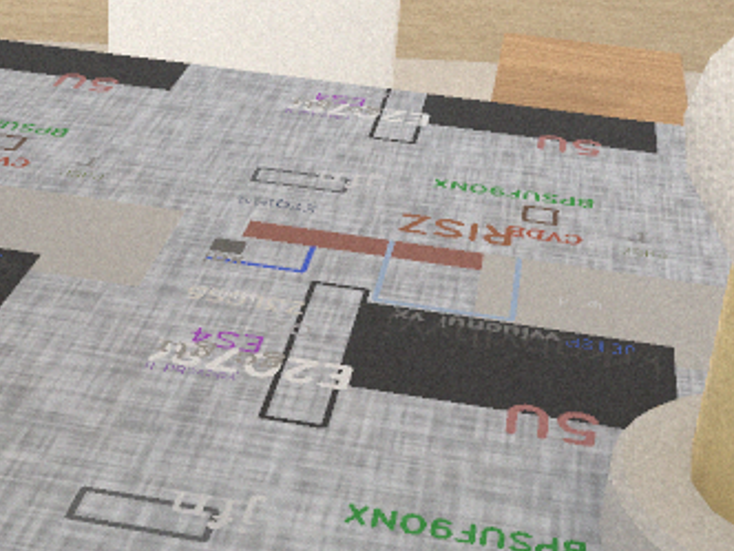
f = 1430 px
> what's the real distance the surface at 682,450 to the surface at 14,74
54.3 centimetres
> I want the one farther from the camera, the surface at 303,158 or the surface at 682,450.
the surface at 303,158
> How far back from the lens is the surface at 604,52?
240.5 centimetres
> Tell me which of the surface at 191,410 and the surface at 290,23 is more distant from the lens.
the surface at 290,23
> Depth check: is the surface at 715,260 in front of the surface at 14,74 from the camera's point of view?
yes
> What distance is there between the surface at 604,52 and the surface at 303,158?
166.2 centimetres
